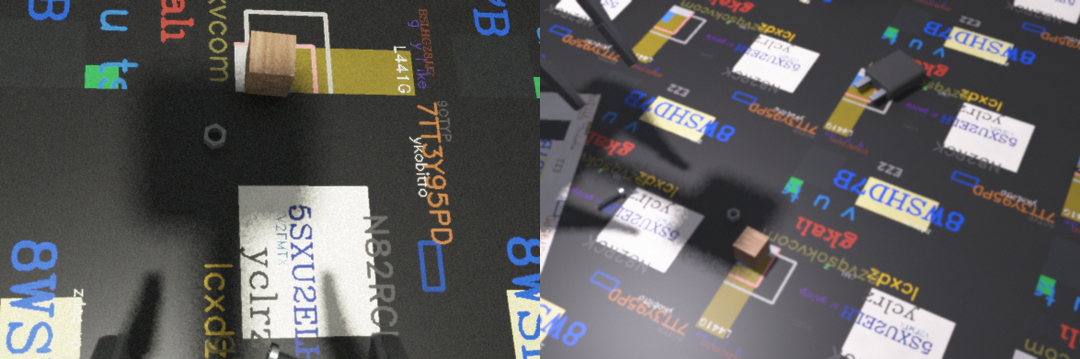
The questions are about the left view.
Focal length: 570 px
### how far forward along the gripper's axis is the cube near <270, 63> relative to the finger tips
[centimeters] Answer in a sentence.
Along the gripper's pointing direction, the cube near <270, 63> lies ahead of the fingertips by 16cm.

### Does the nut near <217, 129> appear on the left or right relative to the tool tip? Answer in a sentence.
To grasp the nut near <217, 129>, the jaws have to slide left.

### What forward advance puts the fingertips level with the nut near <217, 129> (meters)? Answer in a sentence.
In the gripper's forward direction, the gap from the tips to the nut near <217, 129> measures 0.15m.

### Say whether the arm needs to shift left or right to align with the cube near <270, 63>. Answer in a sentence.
Relative to my fingers, the cube near <270, 63> is on my right.

